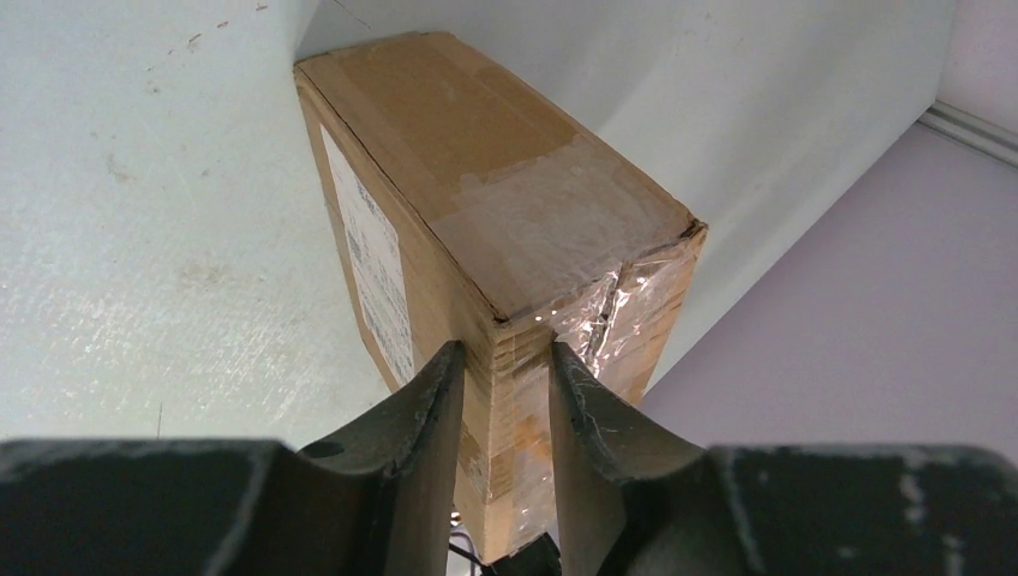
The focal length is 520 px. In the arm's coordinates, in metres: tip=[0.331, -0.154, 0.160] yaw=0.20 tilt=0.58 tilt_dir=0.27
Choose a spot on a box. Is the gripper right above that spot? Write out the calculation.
Box: at (518, 243)
Where the gripper would land: (504, 350)
Error right in the image ~ 0.012 m
Error up in the image ~ 0.026 m
Image right, in the arm's axes = (cos(yaw), sin(yaw)) = (cos(0.20), sin(0.20)) = (0.980, 0.199)
Image up, in the arm's axes = (-sin(yaw), cos(yaw)) = (-0.199, 0.980)
Move = error right * image right + error up * image up = 0.012 * (0.980, 0.199) + 0.026 * (-0.199, 0.980) = (0.007, 0.028) m
Goal = tip + move = (0.331, -0.154) + (0.007, 0.028) = (0.338, -0.126) m
Distance to move = sqrt(0.007**2 + 0.028**2) = 0.029 m
Lined up (within 0.02 m)? 0.029 >= 0.02, so no
